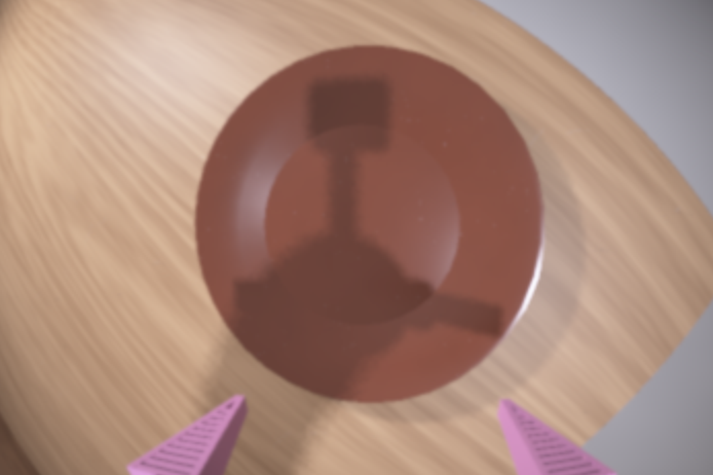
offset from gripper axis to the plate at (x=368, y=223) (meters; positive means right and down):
0.00, -0.05
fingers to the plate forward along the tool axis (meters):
0.11
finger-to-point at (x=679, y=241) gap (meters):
0.22
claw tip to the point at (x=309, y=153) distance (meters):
0.16
